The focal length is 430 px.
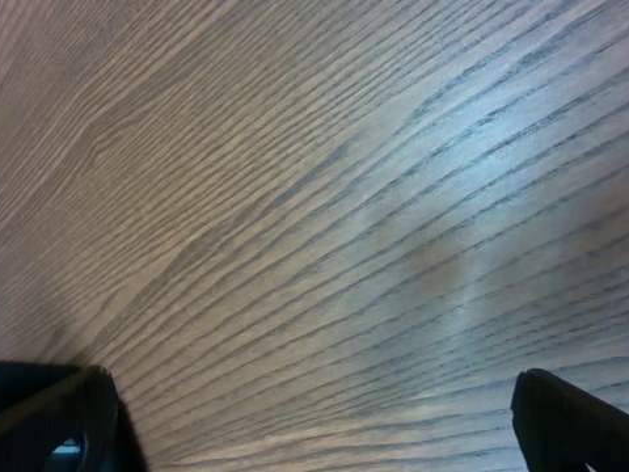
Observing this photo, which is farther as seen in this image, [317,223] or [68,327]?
[68,327]

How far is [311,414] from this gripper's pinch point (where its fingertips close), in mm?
146

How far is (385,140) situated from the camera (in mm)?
187

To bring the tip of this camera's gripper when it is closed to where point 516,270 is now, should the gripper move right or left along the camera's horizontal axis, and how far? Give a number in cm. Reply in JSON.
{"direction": "right", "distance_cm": 8.2}

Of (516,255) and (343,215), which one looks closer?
(516,255)

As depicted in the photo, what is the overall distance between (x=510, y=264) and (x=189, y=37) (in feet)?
0.648

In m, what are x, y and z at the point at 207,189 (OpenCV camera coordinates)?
(-0.060, -0.026, 0.237)

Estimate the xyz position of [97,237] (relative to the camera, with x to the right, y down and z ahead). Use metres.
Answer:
(-0.147, 0.001, 0.287)

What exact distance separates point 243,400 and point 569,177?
202 millimetres

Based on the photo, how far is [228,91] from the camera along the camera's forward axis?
0.727 feet

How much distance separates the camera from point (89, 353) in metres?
0.311

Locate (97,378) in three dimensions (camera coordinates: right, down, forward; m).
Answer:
(-0.046, 0.030, 0.089)

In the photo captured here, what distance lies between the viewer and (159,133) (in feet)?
0.814

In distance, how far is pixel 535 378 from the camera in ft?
0.287

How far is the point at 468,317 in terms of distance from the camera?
18.2cm

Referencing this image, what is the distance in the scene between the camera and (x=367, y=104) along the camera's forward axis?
18.9cm

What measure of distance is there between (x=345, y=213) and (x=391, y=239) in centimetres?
2.5

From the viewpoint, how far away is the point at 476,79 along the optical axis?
0.167m

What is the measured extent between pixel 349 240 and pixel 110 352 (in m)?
0.203

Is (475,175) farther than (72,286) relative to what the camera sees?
No

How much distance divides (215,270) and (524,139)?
0.555 ft

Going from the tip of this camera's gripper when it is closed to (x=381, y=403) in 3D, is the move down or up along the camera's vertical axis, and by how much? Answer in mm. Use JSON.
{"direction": "down", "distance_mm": 47}

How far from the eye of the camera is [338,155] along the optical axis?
199 mm

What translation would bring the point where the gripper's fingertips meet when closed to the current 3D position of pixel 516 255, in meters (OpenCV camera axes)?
(0.081, -0.027, 0.075)

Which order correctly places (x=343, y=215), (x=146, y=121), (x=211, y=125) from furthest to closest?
1. (x=146, y=121)
2. (x=211, y=125)
3. (x=343, y=215)

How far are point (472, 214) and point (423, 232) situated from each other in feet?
0.071

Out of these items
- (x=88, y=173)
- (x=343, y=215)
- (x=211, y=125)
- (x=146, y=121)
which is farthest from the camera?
(x=88, y=173)
